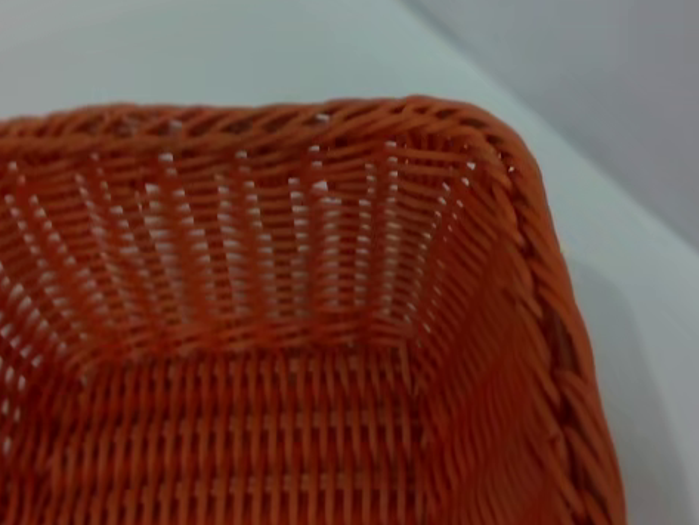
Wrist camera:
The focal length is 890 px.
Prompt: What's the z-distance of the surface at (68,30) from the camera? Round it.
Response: 20 inches.

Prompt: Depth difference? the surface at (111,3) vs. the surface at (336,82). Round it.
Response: 3 inches.

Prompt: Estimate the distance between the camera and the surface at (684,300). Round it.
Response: 14 inches.

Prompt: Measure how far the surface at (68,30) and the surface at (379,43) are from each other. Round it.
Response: 7 inches.

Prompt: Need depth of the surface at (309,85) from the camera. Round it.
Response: 18 inches.

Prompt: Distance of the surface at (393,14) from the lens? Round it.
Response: 19 inches.

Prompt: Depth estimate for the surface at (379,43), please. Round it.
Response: 18 inches.

